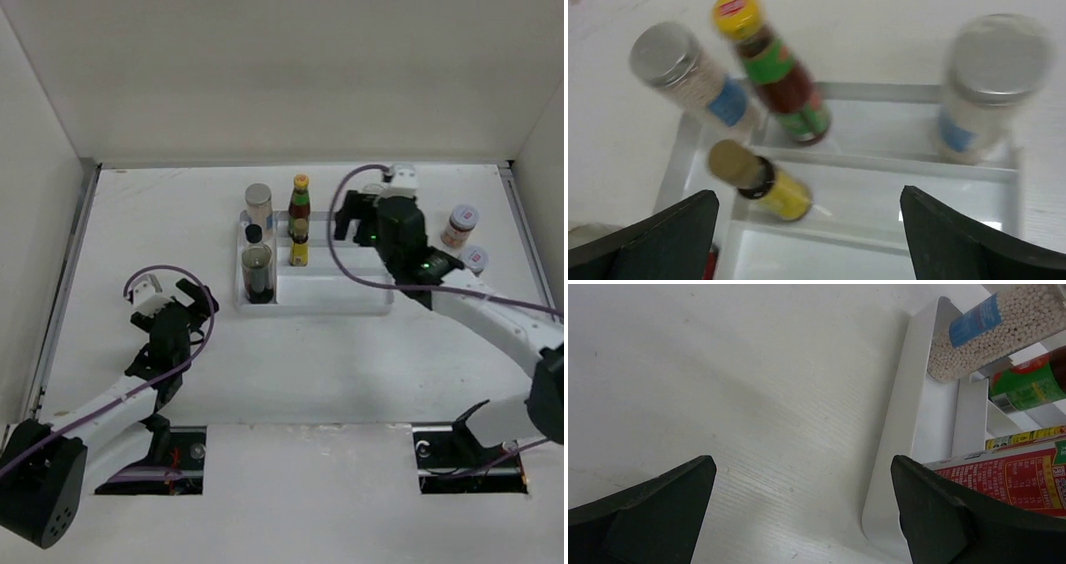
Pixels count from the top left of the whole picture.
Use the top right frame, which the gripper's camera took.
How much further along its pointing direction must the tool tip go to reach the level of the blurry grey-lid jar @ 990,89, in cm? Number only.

7.5

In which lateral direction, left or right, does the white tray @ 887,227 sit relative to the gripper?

right

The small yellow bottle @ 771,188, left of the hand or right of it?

left

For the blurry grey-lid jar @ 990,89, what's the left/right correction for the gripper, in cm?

10.7 to the right

